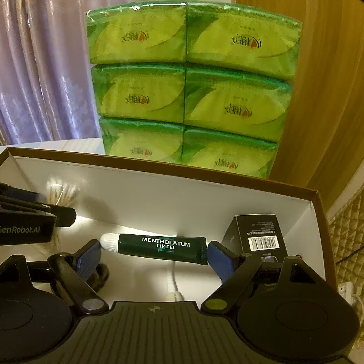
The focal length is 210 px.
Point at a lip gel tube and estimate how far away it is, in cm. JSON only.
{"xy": [161, 246], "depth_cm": 13.5}
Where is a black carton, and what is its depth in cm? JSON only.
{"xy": [256, 232], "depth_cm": 16.3}
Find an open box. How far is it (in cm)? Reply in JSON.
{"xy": [211, 179], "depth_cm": 16.6}
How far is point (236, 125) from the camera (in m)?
0.240
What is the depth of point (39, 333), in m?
0.040
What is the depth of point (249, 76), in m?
0.193
